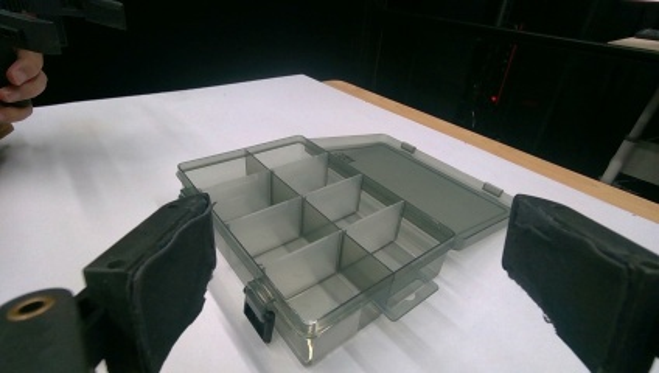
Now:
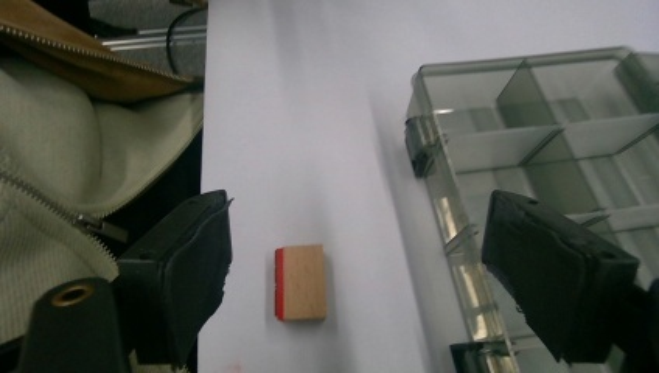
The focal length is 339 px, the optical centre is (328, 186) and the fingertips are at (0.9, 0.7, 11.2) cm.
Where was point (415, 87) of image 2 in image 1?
[182, 180]
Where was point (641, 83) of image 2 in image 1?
[326, 157]
